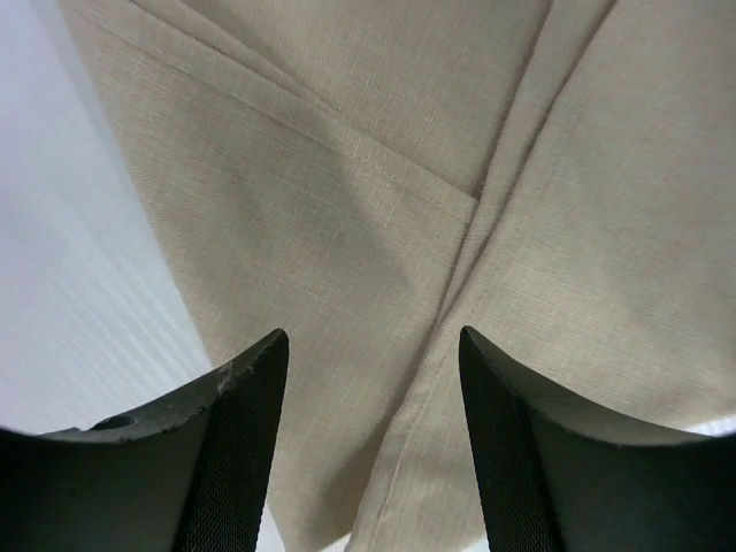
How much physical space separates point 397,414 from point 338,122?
0.394ft

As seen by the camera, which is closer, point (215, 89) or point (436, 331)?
point (215, 89)

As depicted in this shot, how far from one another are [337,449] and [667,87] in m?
0.194

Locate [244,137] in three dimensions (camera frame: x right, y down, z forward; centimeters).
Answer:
(-4.4, -4.8, 15.3)

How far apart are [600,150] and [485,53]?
58 millimetres

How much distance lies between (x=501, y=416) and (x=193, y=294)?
121 millimetres

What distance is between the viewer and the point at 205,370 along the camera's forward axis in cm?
17.9

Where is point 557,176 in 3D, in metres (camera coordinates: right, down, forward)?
(0.069, -0.039, 0.170)

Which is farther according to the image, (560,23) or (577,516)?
(560,23)

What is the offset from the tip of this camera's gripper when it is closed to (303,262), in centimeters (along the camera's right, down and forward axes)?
(-2.5, -2.4, 2.0)

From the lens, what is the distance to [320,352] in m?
0.181

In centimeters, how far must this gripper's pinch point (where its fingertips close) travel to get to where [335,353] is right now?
3.7

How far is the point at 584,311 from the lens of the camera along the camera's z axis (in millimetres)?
192

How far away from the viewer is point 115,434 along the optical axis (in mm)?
64

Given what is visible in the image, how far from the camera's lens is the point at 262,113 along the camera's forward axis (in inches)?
5.97

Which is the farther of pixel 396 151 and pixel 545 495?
pixel 396 151

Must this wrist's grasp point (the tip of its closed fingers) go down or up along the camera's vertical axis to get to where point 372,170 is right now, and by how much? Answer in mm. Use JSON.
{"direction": "up", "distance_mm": 57}

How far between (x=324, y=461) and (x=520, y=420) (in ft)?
0.445

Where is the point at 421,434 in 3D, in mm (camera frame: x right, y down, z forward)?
(21, 68, 197)

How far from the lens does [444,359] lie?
187mm

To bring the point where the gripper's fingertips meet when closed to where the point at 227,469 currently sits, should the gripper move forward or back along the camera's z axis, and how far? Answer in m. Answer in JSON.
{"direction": "back", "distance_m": 0.060}

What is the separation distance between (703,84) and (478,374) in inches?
5.79

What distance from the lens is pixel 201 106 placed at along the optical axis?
0.488 ft

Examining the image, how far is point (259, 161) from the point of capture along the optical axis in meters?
0.156

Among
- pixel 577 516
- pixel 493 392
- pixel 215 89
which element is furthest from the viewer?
pixel 215 89

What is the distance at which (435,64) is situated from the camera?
15.3 centimetres

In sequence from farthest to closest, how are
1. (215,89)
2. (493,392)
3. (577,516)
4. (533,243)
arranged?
1. (533,243)
2. (215,89)
3. (493,392)
4. (577,516)
